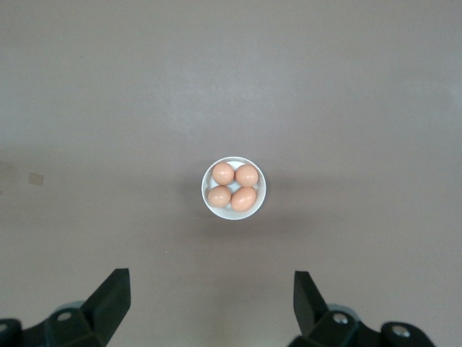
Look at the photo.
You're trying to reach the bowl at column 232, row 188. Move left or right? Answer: right
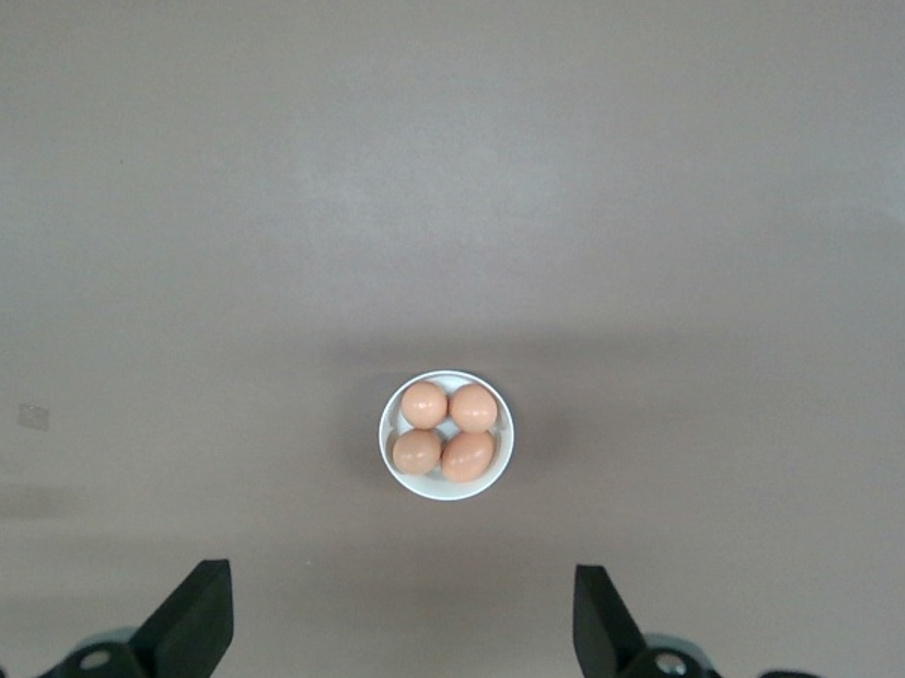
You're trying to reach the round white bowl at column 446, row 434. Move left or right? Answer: right
